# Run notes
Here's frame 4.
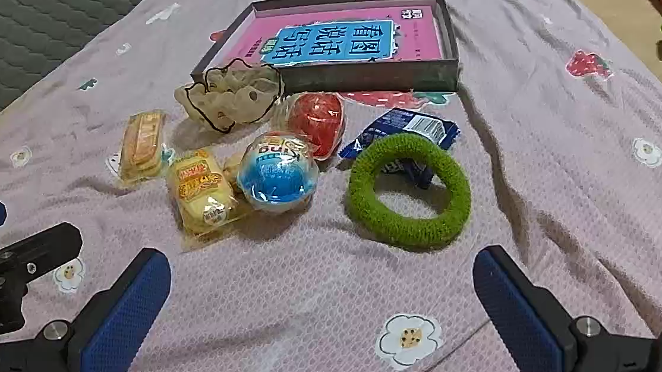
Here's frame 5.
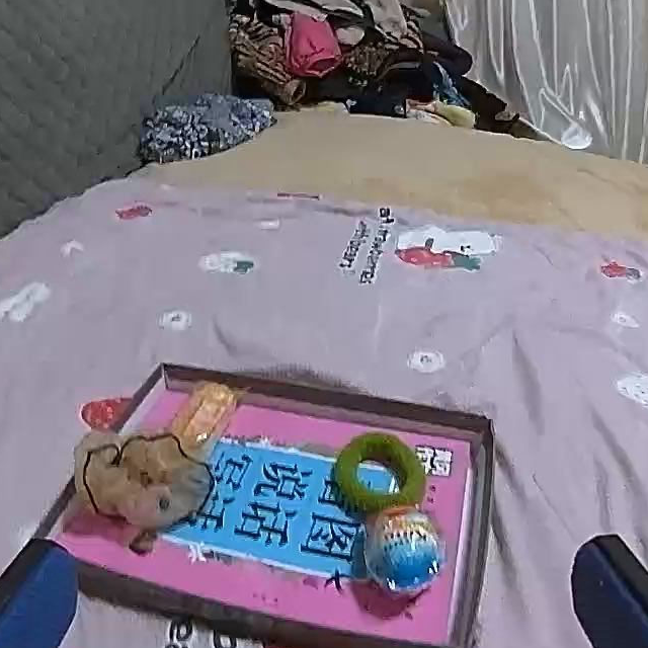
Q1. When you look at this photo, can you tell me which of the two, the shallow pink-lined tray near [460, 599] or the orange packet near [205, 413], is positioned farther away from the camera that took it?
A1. the orange packet

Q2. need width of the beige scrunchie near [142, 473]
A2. 93 mm

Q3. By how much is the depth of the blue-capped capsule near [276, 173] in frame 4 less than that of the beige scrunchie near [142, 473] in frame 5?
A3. 212 mm

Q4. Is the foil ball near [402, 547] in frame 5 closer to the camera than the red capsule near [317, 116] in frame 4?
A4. nope

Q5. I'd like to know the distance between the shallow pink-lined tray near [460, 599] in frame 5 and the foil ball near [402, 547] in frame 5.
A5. 62 mm

